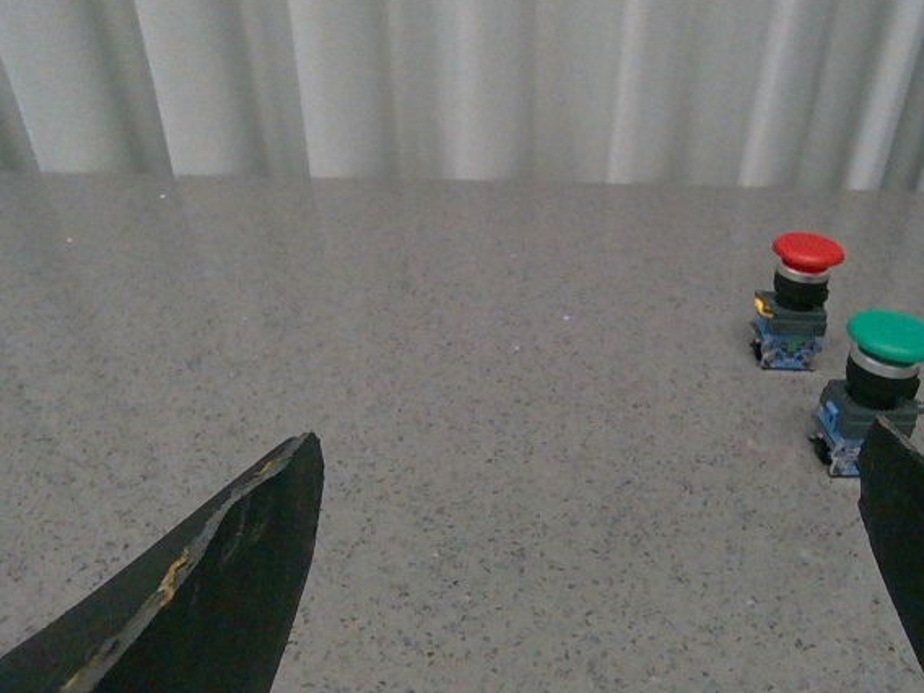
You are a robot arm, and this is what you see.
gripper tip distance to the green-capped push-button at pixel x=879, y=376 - 23.5 centimeters
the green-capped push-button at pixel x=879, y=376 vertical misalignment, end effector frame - down 9.7 centimeters
